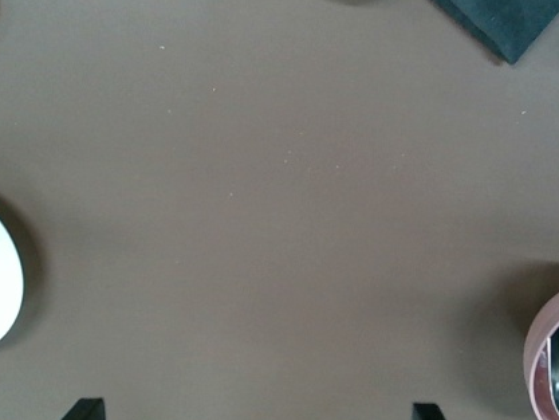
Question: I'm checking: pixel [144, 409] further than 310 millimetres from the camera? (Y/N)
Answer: Y.

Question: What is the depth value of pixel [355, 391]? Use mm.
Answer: Approximately 623 millimetres.

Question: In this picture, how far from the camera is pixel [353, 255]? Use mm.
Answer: Approximately 577 millimetres.

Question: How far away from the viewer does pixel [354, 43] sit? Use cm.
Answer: Approximately 51.7 centimetres.

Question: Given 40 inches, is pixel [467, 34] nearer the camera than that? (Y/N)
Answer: Y.

